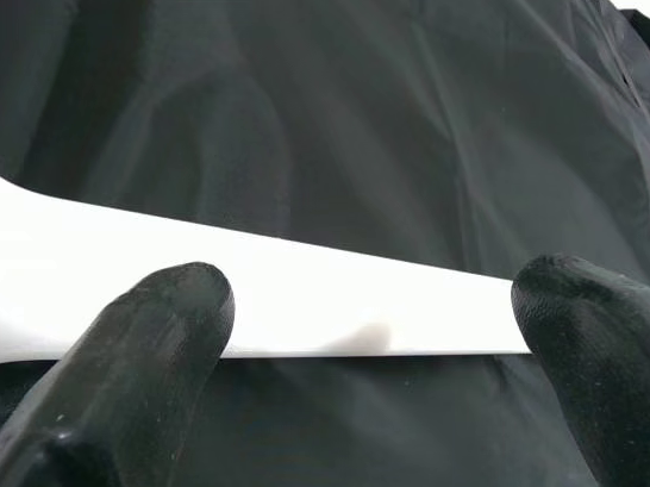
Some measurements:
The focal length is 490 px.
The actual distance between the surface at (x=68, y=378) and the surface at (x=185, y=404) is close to 2 centimeters.
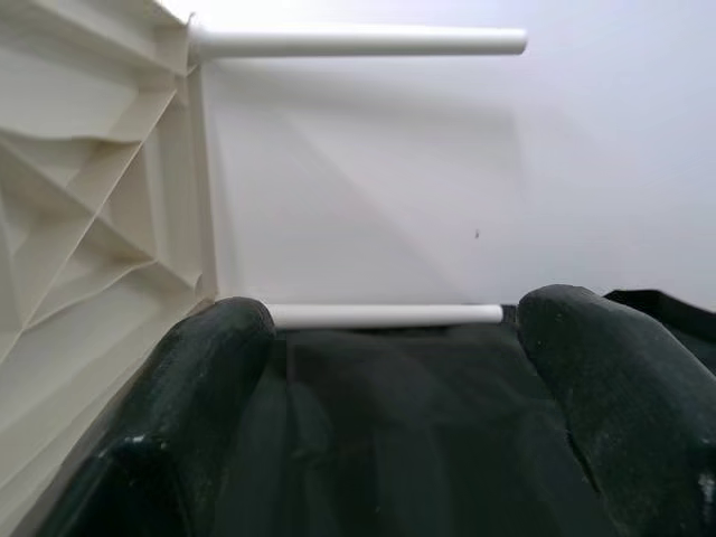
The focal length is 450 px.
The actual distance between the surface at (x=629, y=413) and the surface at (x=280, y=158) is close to 53 centimeters.
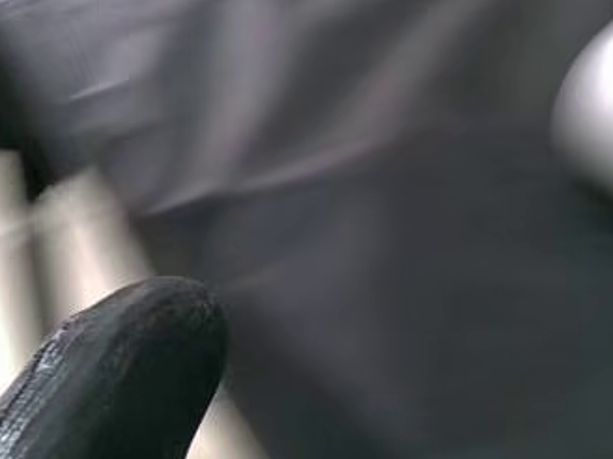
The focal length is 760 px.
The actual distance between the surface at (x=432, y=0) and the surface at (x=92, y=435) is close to 32 centimeters.
